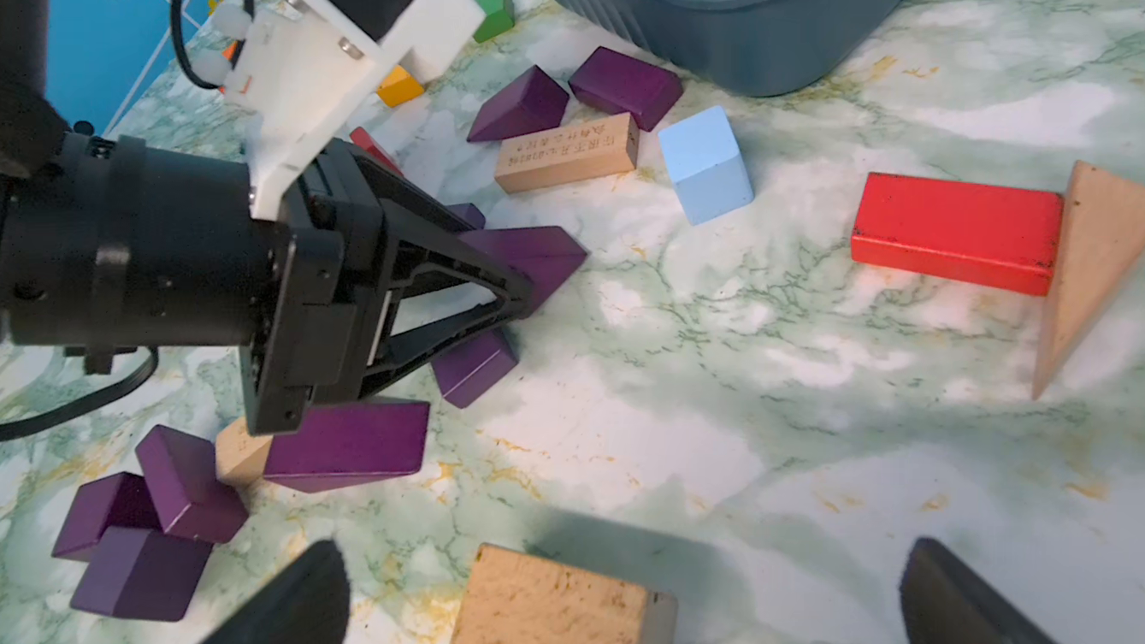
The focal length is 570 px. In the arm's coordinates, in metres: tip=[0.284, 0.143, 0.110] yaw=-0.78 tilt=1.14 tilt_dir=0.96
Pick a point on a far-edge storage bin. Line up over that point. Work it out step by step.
Far-edge storage bin: at (760, 27)
Going straight down, the gripper lands at: (726, 634)
Error right in the picture ≈ 0.046 m
Error up in the picture ≈ 0.186 m
Picture right, in the arm's axes = (cos(yaw), sin(yaw)) = (cos(-0.78), sin(-0.78)) = (0.711, -0.703)
Picture up, in the arm's axes = (-sin(yaw), cos(yaw)) = (0.703, 0.711)
Move = error right × picture right + error up × picture up = 0.046 × (0.711, -0.703) + 0.186 × (0.703, 0.711) = (0.163, 0.100) m
Target = tip + move = (0.284, 0.143) + (0.163, 0.100) = (0.447, 0.243) m
Length of the move = √(0.163² + 0.100²) = 0.191 m
Lined up before the move (within 0.02 m)? 0.191 ≥ 0.02, so no
